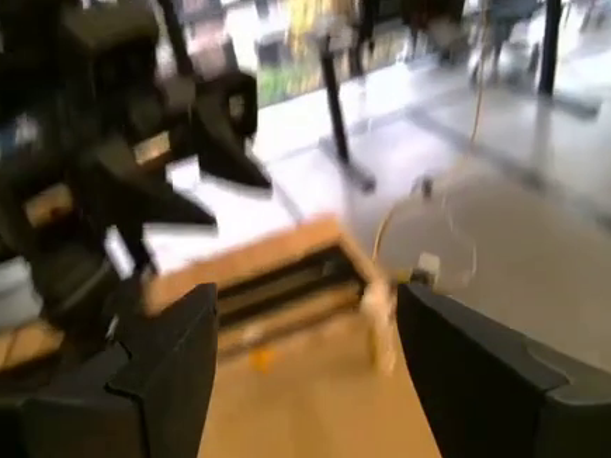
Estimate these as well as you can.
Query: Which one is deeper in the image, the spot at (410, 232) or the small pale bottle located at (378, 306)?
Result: the spot at (410, 232)
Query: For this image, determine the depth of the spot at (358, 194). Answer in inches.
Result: ~99.9 inches
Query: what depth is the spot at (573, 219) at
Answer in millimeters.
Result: ~2034 millimeters
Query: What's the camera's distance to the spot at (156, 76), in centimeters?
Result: ~29.8 centimeters
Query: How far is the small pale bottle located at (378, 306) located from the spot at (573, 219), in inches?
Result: ~79.9 inches
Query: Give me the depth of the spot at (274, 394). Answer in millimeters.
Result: ~357 millimeters
